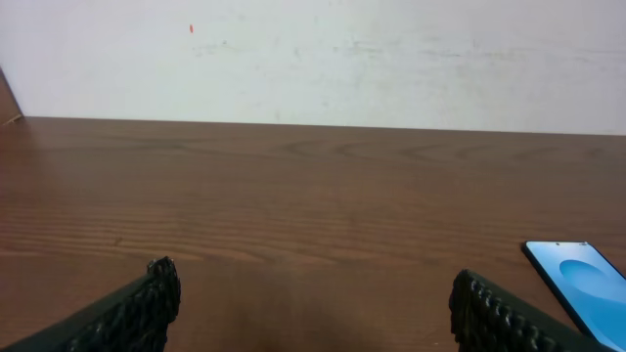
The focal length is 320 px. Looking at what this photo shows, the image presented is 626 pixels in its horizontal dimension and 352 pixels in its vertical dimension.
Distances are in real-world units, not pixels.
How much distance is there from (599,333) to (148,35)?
68.8 cm

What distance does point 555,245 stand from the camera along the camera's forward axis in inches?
13.22

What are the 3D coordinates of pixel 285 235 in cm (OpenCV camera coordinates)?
(-3.3, 6.5, 35.2)

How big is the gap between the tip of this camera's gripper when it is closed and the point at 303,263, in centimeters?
22.9

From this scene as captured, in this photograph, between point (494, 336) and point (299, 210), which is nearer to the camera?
point (494, 336)

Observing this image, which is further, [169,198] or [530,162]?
[530,162]

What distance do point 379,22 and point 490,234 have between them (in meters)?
0.370

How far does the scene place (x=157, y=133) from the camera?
56.1 centimetres

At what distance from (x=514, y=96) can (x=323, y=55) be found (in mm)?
361

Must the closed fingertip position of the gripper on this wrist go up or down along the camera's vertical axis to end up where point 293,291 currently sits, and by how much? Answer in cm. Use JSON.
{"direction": "down", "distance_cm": 7.1}

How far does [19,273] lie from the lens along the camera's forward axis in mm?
294

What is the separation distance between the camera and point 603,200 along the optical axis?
1.409 feet

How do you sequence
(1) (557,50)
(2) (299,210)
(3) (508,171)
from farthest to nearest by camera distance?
(1) (557,50) > (3) (508,171) > (2) (299,210)

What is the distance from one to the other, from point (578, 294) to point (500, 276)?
62 millimetres

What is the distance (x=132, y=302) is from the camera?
0.075 metres

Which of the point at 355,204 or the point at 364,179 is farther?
the point at 364,179

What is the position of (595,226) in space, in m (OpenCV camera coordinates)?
(0.340, 0.061, 0.382)

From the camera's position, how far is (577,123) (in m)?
0.607

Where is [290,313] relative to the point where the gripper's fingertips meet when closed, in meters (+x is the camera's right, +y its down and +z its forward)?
(-0.020, 0.083, 0.174)

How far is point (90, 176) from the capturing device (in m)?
0.437

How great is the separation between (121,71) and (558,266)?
2.293ft

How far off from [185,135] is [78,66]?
229 millimetres

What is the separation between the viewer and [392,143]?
56.0 centimetres

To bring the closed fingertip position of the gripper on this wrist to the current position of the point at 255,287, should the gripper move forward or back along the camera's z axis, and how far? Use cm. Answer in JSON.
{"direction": "forward", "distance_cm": 19.5}

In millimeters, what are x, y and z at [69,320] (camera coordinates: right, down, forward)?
(-49, 29, 63)

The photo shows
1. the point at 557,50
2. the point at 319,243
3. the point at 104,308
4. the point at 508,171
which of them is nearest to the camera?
the point at 104,308

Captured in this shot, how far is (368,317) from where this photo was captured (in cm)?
26.9
